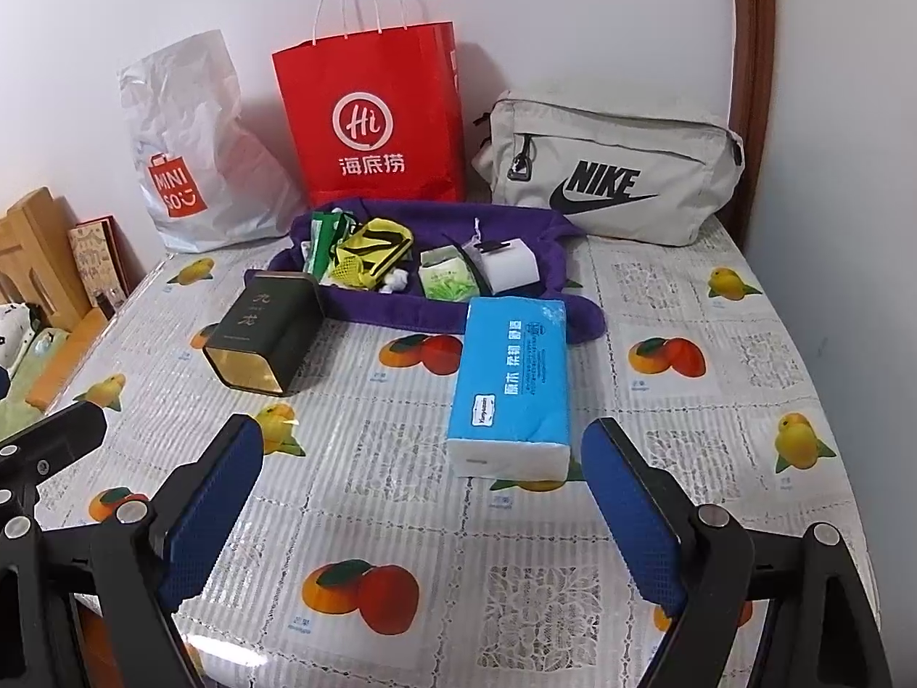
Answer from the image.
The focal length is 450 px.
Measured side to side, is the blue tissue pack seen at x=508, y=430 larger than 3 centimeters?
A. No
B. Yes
B.
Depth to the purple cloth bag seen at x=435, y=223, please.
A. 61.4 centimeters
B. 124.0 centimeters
A.
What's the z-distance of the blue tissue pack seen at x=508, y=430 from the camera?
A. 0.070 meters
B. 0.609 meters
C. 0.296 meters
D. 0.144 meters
C.
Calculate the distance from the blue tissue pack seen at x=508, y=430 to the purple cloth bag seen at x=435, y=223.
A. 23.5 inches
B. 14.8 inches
B.
